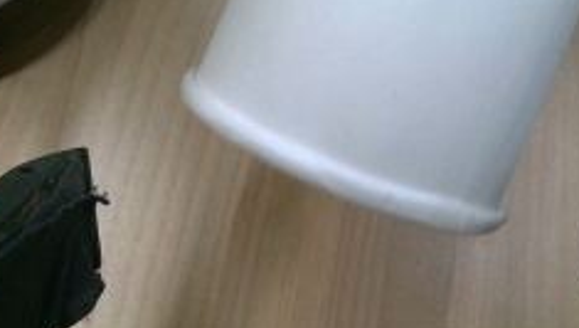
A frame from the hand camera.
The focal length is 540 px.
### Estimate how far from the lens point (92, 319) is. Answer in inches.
6.0in

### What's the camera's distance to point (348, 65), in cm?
8.1cm

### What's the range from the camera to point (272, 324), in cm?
16.0cm

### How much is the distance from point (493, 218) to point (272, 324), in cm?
8.8cm

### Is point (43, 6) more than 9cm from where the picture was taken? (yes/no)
Yes

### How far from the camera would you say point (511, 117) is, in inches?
3.4in

